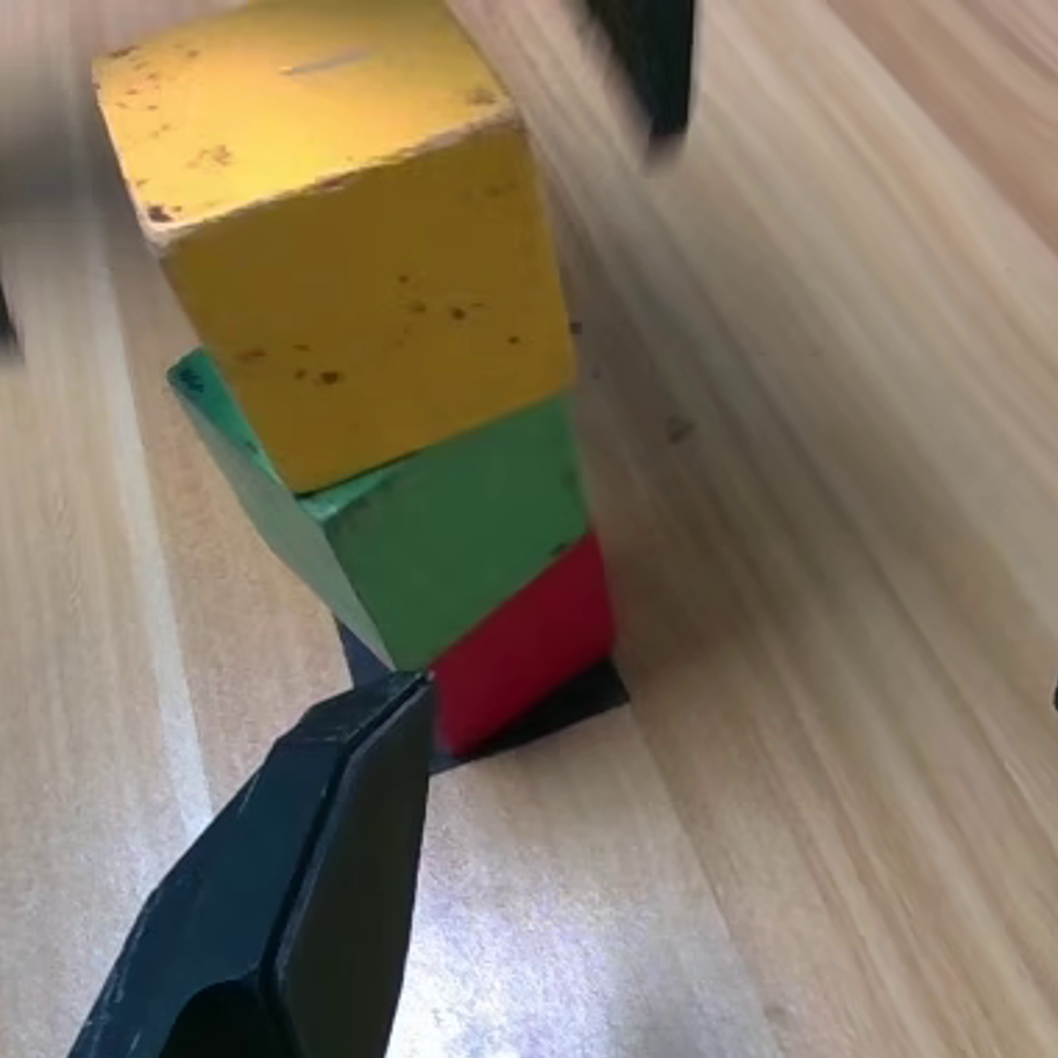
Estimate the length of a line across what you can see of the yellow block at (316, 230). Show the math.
True size ≈ 3.9 cm
Edges: (172, 288), (527, 146)
Size in pixels = √((527 − 172)² + (288 − 146)²) = 382 px
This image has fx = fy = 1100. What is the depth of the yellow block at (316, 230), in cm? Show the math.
Depth = focal length × true size ÷ size in pixels = 1100 × 3.9 ÷ 382 = 11.2 cm
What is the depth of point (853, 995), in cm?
17.4
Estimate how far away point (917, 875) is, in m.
0.183
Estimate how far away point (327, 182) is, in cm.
10.9
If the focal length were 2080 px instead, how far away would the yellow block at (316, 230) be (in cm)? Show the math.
Depth = focal length × true size ÷ size in pixels = 2080 × 3.9 ÷ 382 = 21.2 cm
